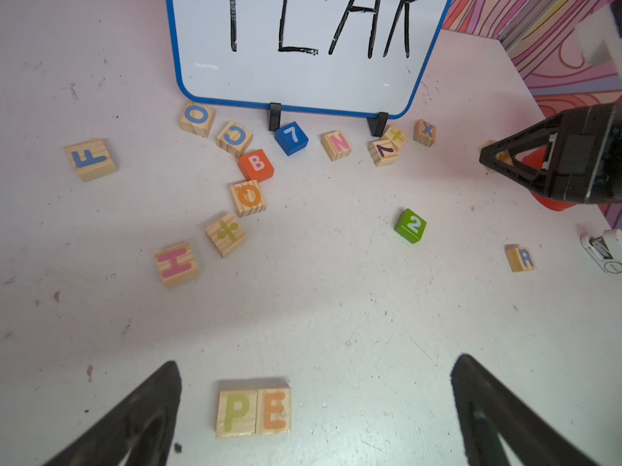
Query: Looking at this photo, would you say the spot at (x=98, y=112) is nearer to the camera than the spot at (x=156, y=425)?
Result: Nope.
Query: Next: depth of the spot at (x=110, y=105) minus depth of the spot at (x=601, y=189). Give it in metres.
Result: 0.068 m.
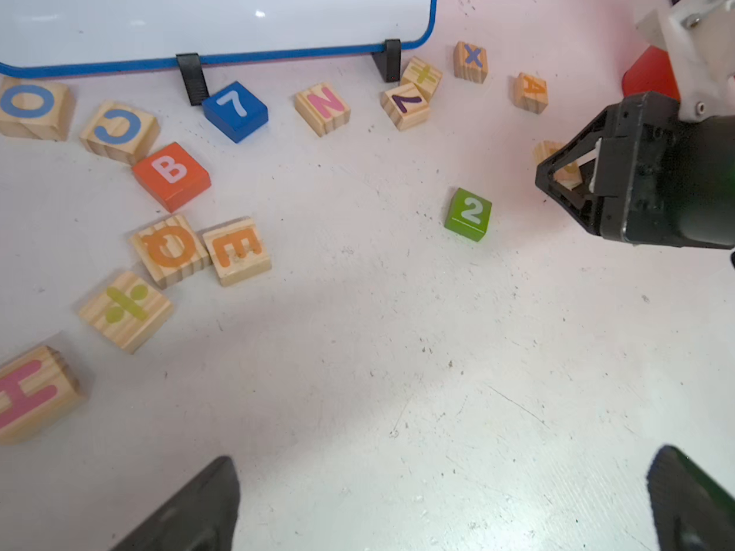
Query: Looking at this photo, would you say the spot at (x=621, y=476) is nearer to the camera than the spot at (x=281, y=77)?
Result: Yep.
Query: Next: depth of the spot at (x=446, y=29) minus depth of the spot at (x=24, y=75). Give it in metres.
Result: 0.121 m.
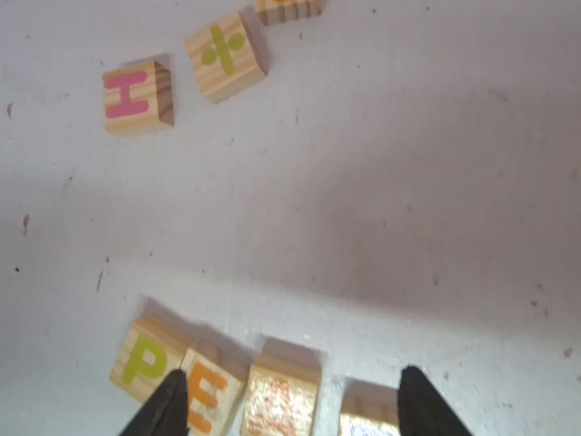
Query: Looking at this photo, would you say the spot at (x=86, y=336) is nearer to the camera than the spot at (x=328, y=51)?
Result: Nope.
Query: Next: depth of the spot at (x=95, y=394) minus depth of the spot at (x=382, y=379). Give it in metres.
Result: 0.037 m.
